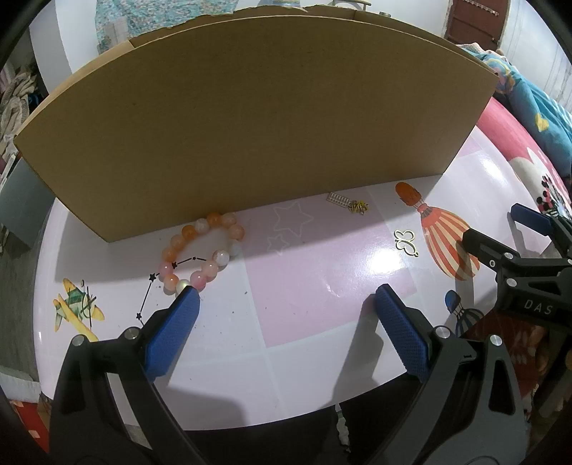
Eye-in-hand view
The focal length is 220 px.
The camera is separated from point 242,323 by eleven centimetres.
Comparing point 394,67 and point 241,386, the more distant object is point 241,386.
Point 182,171 is at a depth of ten centimetres.
Along the camera's viewing axis, point 161,234 is thirteen centimetres out.
The camera is separated from point 464,280 by twelve centimetres.
